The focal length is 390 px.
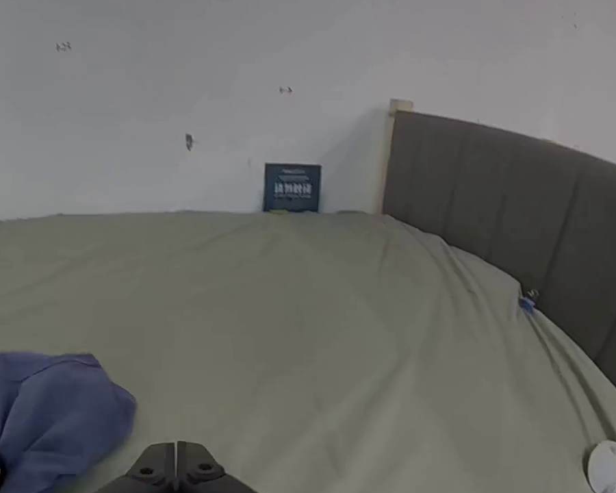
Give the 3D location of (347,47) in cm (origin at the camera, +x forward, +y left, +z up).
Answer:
(109.0, -15.2, 58.5)

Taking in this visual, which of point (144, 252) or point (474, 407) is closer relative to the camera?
point (474, 407)

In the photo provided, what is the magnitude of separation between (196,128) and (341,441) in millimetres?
906

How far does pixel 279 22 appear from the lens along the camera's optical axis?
1000 millimetres

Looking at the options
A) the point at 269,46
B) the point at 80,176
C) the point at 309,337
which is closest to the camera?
the point at 309,337

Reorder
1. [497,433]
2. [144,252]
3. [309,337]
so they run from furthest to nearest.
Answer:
[144,252], [309,337], [497,433]

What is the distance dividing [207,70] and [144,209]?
0.43m

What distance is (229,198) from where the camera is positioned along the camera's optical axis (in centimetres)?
112.1

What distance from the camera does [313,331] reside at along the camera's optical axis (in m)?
0.53

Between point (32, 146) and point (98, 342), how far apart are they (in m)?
0.76

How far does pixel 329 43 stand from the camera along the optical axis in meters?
1.07

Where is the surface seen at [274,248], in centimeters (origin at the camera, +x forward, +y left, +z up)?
(79.0, 6.8, -0.5)

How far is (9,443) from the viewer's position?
8.59 inches

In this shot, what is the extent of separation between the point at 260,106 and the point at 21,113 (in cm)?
67.1

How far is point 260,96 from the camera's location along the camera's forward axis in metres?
1.05

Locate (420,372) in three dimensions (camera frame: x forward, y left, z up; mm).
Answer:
(474, -150, -151)

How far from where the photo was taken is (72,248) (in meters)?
0.68

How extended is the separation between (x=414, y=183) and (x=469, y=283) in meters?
0.40

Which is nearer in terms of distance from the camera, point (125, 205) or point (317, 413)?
point (317, 413)

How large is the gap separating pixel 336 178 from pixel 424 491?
3.287ft

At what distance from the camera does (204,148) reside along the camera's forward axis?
104.5cm

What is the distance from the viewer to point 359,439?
0.36 metres
